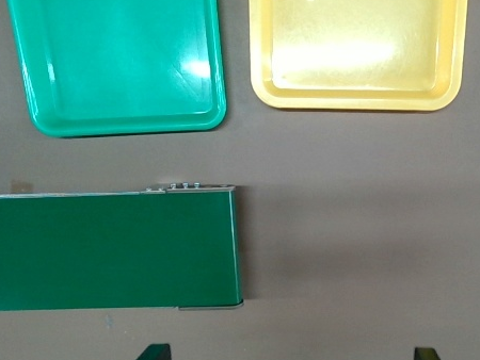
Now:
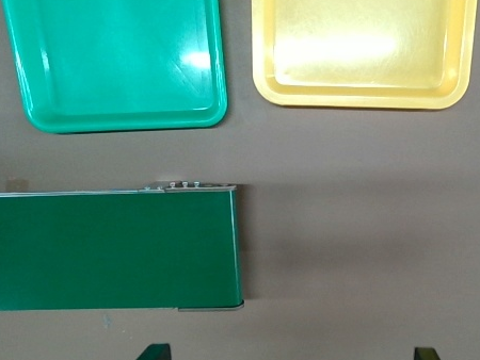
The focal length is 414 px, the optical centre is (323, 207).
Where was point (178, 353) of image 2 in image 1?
[179, 353]
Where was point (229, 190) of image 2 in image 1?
[229, 190]
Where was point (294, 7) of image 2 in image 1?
[291, 14]
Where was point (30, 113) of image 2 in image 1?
[35, 118]
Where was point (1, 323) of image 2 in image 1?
[5, 324]
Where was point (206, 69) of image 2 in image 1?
[206, 75]
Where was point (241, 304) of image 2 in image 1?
[241, 303]
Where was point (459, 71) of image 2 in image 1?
[451, 74]
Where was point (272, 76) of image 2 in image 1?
[270, 79]
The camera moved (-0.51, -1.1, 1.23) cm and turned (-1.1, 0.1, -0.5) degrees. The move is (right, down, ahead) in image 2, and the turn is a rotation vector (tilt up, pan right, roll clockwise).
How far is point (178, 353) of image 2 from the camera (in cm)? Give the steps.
Same point in image 1: (179, 353)
Lens distortion: small
Corrected for the turn = (179, 353) rotated by (1.1, -0.1, 0.5) degrees = (178, 343)
Parallax in y = 343 - 353 = -10 px
Pixels from centre = 343 - 207 = 136 px
Depth = (focal length × move down - pixels from centre × move ahead) / parallax = (414 × (-1.1) - 136 × 1.23) / (-10) = (-455.4 - 167.28) / (-10) = -622.68 / (-10) = 62.3 cm
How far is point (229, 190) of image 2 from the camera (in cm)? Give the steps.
Same point in image 1: (229, 190)
Lens distortion: small
Corrected for the turn = (229, 190) rotated by (1.1, -0.1, 0.5) degrees = (228, 181)
Parallax in y = 181 - 190 = -9 px, too small to triangulate
Depth ≈ 49.3 cm
